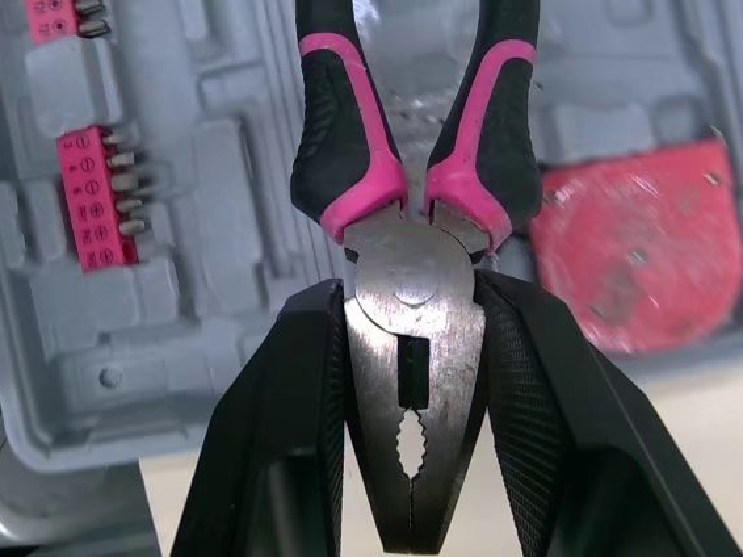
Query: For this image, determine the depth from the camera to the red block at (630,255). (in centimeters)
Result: approximately 14.8 centimeters
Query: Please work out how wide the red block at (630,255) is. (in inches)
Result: approximately 2.2 inches
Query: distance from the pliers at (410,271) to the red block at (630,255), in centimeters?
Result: approximately 9.3 centimeters
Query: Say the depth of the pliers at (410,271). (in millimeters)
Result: approximately 86 millimeters
